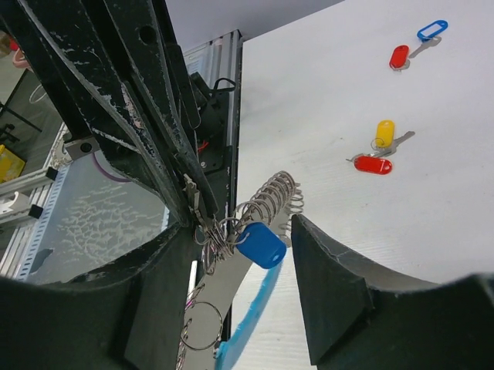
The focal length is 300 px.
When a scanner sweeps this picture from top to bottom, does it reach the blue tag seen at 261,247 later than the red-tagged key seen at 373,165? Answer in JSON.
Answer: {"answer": "yes"}
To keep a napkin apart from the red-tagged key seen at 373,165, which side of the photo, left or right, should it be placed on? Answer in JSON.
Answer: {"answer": "left"}
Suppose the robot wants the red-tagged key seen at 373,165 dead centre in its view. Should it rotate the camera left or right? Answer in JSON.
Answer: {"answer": "right"}
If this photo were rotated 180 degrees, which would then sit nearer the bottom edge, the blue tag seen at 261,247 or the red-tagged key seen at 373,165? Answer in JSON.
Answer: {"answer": "the red-tagged key"}
